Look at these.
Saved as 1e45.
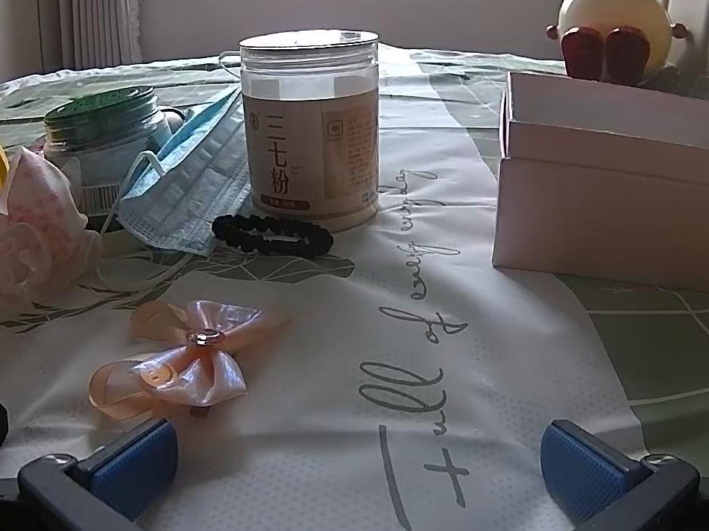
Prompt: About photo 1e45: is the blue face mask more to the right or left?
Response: Left

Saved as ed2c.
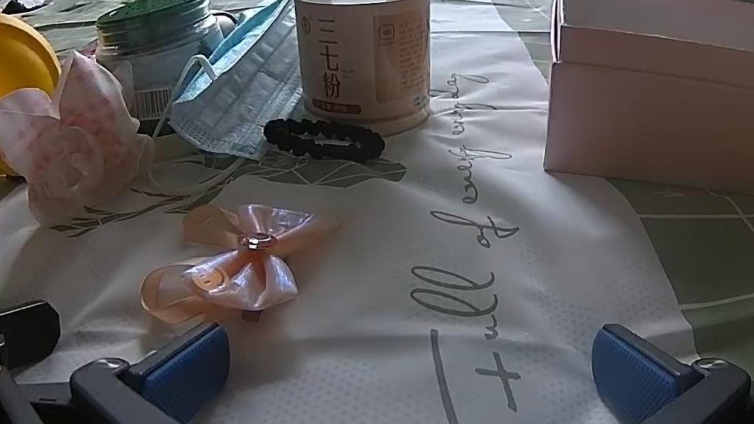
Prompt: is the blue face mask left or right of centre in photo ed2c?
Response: Left

